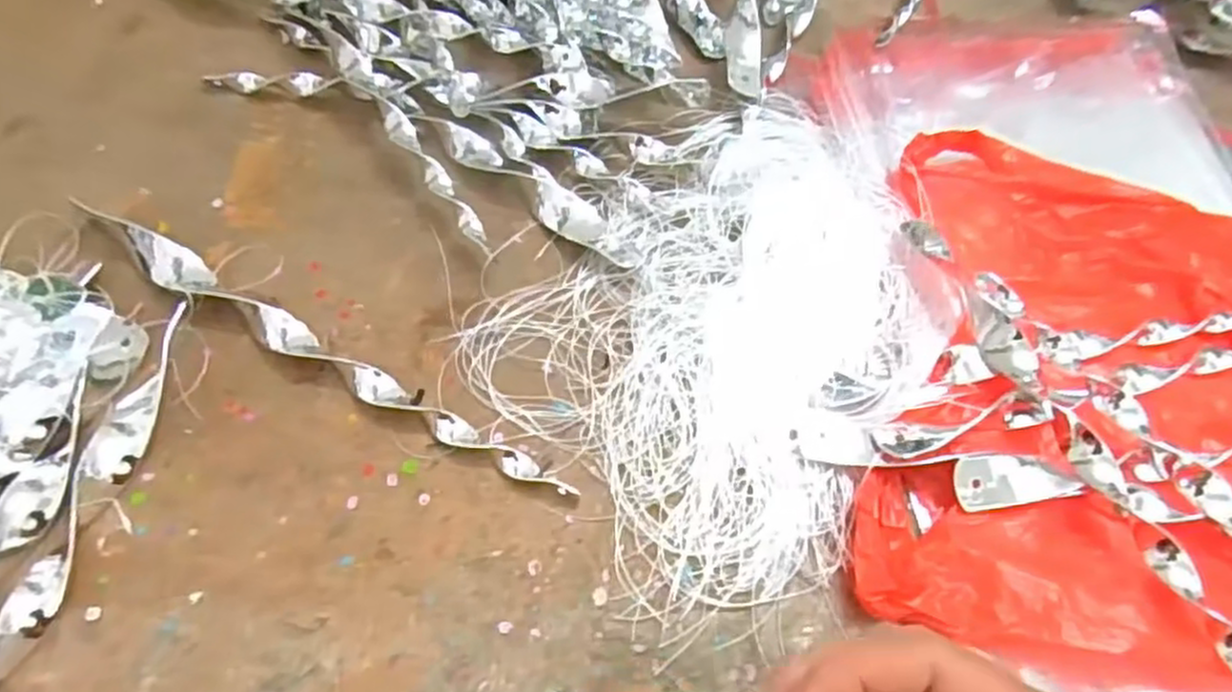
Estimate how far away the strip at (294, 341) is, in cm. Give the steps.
Endpoints: (77, 207), (579, 495)
Actual size: about 28.0 cm
Size in pixels = sqrt((579 - 77)^2 + (495 - 207)^2) = 579 px
Focal length: about 750 px
Distance = focal length * actual size / size in pixels = 750 * 28.0 / 579 = 36.3 cm
